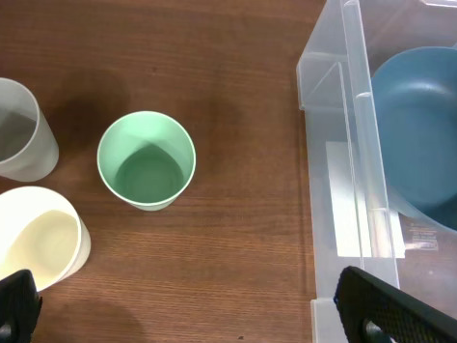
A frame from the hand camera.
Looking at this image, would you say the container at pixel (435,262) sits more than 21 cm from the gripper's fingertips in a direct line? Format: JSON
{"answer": true}
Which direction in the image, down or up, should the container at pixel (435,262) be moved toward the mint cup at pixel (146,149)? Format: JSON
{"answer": "up"}
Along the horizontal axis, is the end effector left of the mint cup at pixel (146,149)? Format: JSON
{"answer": false}
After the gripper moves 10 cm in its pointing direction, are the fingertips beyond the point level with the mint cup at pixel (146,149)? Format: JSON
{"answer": false}
